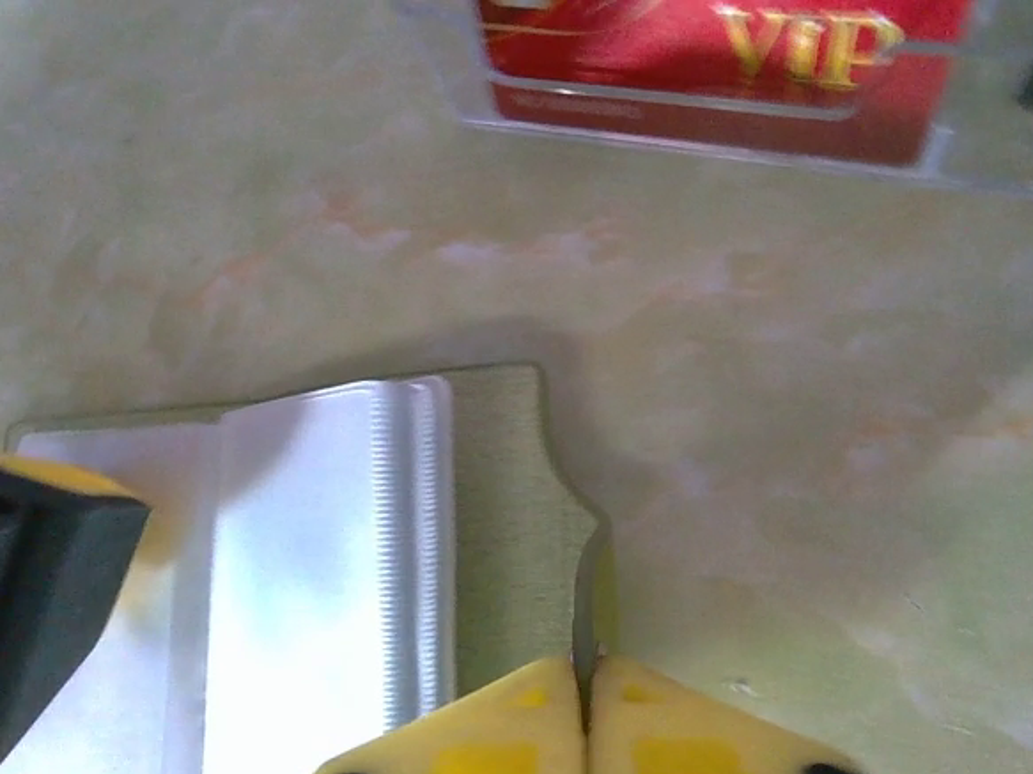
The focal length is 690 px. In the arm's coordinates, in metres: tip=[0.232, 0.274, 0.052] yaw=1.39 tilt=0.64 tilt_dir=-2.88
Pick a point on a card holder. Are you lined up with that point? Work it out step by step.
Card holder: pixel (505, 514)
Going straight down, the gripper lands at: (651, 642)
Error right in the picture ≈ -0.029 m
Error up in the picture ≈ 0.025 m
Picture right, in the arm's axes = (cos(yaw), sin(yaw)) = (cos(1.39), sin(1.39)) = (0.180, 0.984)
Picture up, in the arm's axes = (-sin(yaw), cos(yaw)) = (-0.984, 0.180)
Move = error right · picture right + error up · picture up = -0.029 · (0.180, 0.984) + 0.025 · (-0.984, 0.180) = (-0.030, -0.024) m
Target = tip + move = (0.232, 0.274) + (-0.030, -0.024) = (0.202, 0.250) m
Distance to move = √((-0.030)² + (-0.024)²) = 0.038 m
Lined up (within 0.02 m)? 0.038 ≥ 0.02, so no
